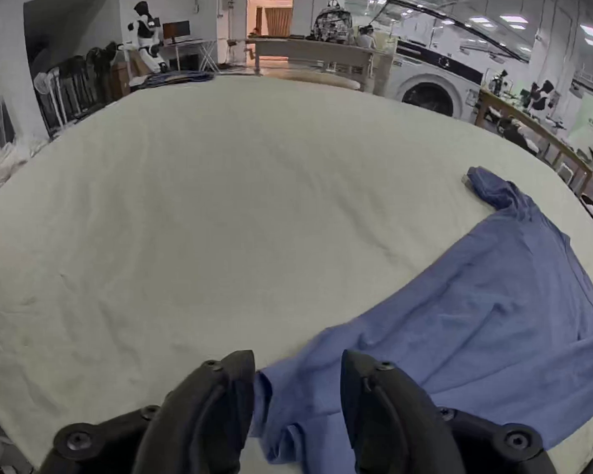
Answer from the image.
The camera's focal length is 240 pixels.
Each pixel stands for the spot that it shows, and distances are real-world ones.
measured distance the point at (205,358) to the point at (382,197): 28.1cm
more distant of the point at (382,197) / the point at (239,80): the point at (239,80)
farther of the point at (343,245) and the point at (255,182): the point at (255,182)
farther from viewpoint the point at (407,55) vs the point at (128,77): the point at (128,77)
